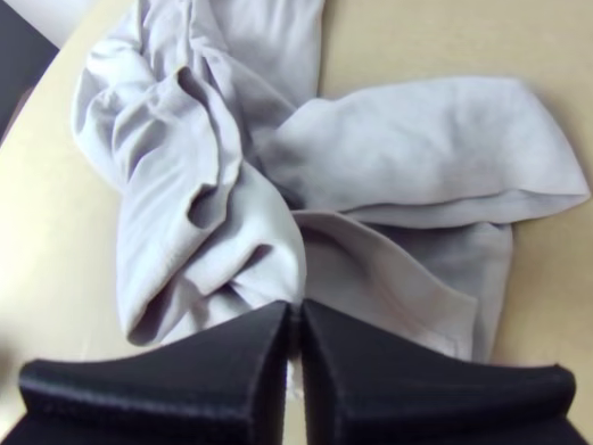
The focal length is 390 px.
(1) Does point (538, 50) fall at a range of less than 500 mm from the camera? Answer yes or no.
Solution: Yes.
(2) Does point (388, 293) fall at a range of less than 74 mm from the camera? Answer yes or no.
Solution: No.
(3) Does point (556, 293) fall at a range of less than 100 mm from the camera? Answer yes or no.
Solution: No.
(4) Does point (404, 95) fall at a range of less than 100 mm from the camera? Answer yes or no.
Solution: No.
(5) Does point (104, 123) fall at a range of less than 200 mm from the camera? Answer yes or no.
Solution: No.
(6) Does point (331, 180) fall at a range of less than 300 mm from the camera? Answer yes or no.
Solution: Yes.
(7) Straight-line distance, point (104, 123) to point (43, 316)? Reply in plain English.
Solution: Point (43, 316) lies at a distance from point (104, 123) of about 191 mm.
